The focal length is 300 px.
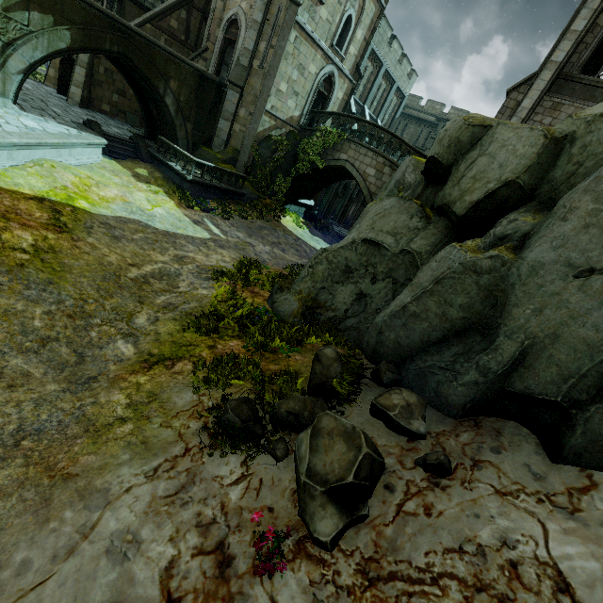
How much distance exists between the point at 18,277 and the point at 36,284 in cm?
31

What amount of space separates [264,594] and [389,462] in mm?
1966

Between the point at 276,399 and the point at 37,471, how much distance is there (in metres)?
3.09

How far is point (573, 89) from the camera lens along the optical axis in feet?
49.4

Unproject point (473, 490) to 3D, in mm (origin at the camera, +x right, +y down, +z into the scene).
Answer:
(1989, 2186, 3488)

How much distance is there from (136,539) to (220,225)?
13652 millimetres

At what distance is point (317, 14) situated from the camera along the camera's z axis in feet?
57.0

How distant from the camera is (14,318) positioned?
217 inches

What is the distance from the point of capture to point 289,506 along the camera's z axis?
3520 millimetres

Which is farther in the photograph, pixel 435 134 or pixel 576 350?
pixel 435 134

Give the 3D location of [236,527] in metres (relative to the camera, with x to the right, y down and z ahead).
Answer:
(-0.72, 2.49, 3.33)

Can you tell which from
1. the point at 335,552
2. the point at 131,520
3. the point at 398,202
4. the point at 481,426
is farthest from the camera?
the point at 398,202

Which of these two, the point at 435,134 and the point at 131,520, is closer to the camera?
the point at 131,520

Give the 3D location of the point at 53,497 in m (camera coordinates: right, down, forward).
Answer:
(-2.87, 2.27, 3.48)

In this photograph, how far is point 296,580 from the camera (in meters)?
2.90

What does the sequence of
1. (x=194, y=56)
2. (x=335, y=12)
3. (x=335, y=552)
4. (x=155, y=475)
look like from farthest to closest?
1. (x=194, y=56)
2. (x=335, y=12)
3. (x=155, y=475)
4. (x=335, y=552)

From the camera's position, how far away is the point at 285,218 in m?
21.0

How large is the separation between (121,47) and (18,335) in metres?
15.2

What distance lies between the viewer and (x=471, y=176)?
629cm

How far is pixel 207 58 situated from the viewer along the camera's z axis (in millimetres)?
19859

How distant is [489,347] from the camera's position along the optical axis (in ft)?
14.1

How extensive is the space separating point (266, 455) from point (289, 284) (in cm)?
553

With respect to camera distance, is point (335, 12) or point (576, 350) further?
point (335, 12)
